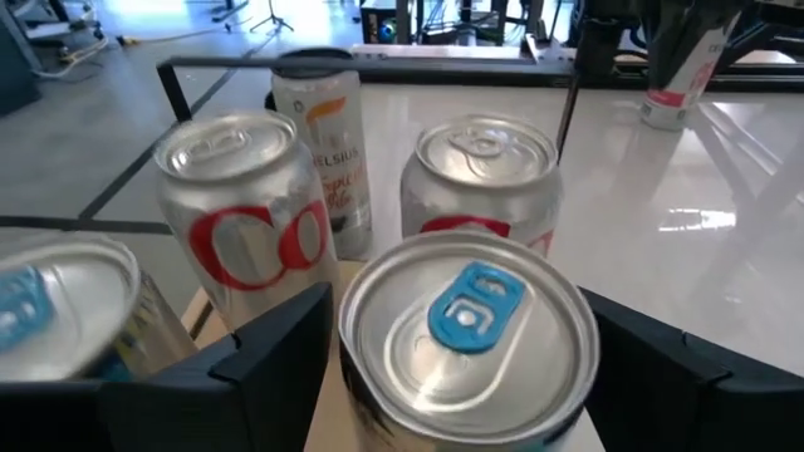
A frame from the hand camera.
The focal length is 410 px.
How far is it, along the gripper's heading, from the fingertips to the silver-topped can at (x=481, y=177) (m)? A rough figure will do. 0.05
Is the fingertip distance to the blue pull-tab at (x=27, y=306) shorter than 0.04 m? nope
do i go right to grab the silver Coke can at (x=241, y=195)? nope
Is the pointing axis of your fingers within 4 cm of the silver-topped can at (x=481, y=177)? yep
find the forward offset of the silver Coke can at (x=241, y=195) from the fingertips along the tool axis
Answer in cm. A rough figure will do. 5
